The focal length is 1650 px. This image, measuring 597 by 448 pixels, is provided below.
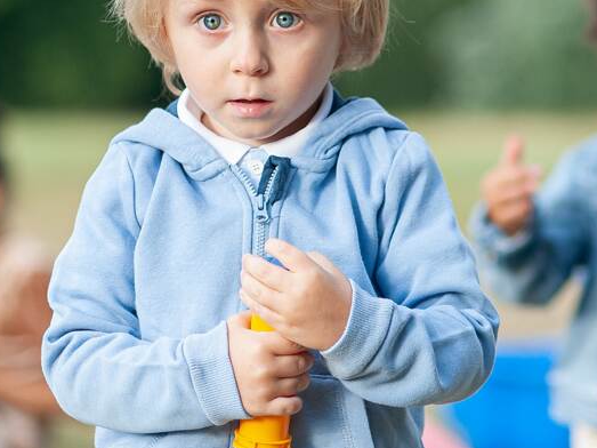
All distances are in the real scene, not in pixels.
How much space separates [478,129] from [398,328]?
18.8 m

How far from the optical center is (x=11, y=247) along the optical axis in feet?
19.7

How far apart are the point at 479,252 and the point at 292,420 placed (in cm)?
137

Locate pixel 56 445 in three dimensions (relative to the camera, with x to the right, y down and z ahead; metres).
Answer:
(-0.92, 0.84, 6.40)

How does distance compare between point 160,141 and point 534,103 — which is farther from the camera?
point 534,103

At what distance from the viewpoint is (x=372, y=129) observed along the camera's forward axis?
7.09 feet

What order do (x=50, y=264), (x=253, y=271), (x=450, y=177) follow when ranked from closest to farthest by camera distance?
(x=253, y=271), (x=50, y=264), (x=450, y=177)

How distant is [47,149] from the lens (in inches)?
651

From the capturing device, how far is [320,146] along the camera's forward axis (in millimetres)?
2120

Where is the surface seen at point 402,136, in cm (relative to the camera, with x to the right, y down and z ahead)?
(14, -11, 216)

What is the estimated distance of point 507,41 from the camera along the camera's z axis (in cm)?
2338

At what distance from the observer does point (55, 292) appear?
2.16 meters

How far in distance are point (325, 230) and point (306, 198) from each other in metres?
0.05

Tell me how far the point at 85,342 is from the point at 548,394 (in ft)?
12.4

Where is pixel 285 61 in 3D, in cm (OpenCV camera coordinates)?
(-2, -20, 207)

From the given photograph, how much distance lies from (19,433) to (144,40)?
12.8 ft

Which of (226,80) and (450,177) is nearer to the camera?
(226,80)

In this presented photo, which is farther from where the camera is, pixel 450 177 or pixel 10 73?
pixel 10 73

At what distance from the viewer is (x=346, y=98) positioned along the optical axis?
88.2 inches

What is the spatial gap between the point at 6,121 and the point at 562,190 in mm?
17786

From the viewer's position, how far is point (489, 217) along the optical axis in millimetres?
3293

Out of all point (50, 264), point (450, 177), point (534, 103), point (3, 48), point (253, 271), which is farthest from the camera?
point (3, 48)

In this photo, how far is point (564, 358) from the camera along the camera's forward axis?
3.49m
